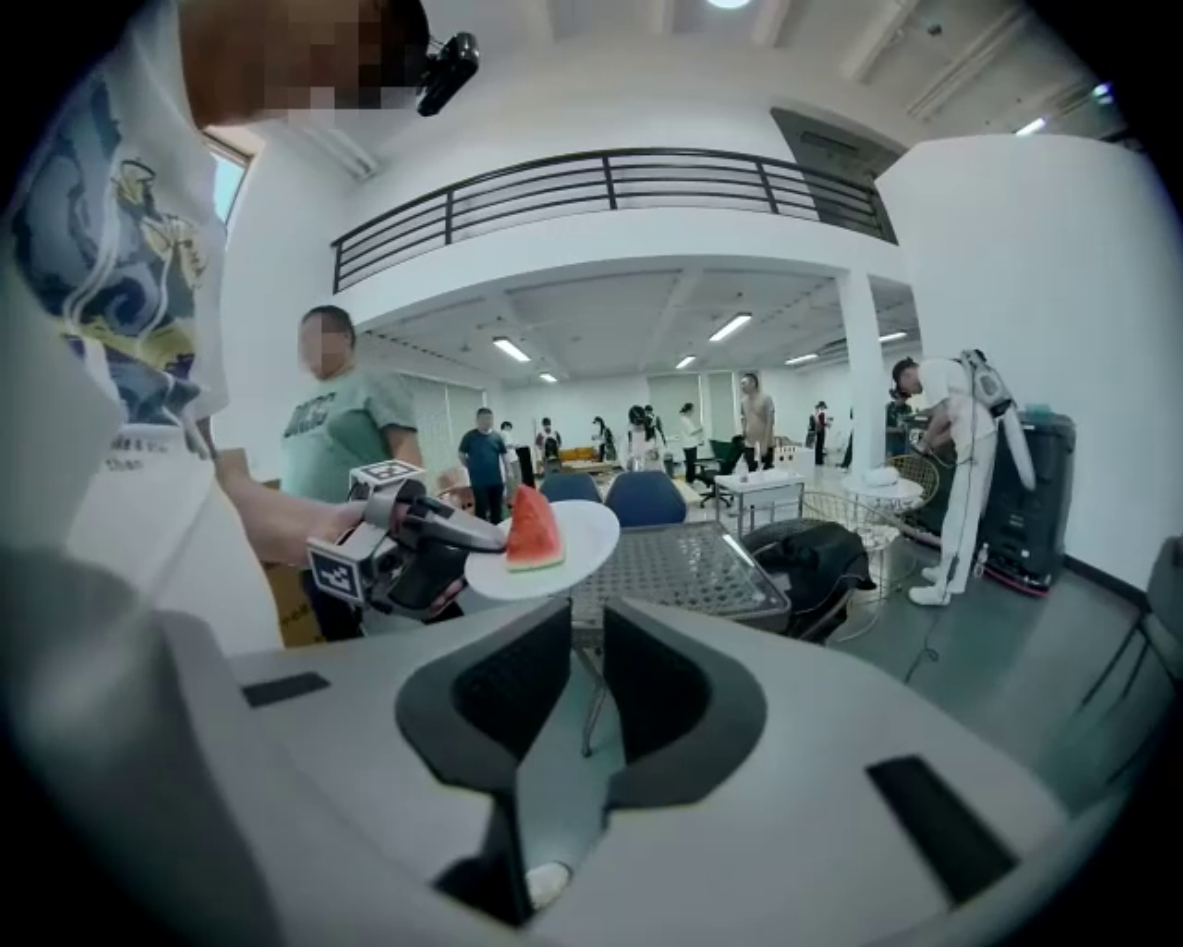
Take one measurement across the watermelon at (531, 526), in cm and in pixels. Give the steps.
Actual size: about 4.2 cm
Edge pixels: (511, 526), (557, 526)
Size in the image = 557 - 511 = 46 px
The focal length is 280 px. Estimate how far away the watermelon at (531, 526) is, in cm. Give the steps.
Depth = focal length * actual size / size in the image = 280 * 4.2 / 46 = 25.6 cm
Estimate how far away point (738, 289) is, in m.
2.782
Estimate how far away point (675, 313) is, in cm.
342.9
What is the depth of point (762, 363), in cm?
503.4
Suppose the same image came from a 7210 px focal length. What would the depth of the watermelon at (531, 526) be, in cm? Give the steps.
Depth = focal length * actual size / size in the image = 7210 * 4.2 / 46 = 658.3 cm
